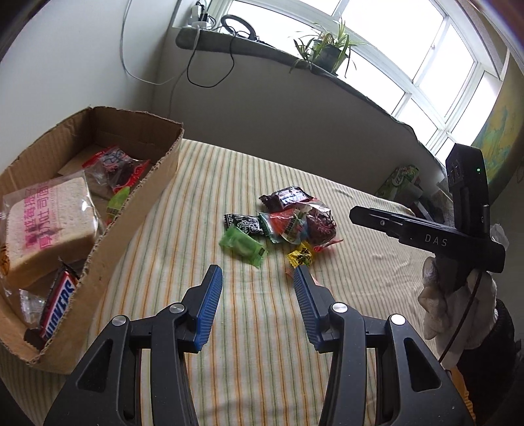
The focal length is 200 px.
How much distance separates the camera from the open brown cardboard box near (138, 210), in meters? 0.142 meters or so.
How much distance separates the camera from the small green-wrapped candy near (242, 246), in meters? 0.195 meters or so.
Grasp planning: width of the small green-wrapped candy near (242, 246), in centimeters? Probably around 2.2 centimeters.
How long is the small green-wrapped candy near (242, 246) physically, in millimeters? It's 46 millimeters long.
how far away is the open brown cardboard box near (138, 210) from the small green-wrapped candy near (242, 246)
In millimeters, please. About 103 millimeters apart.
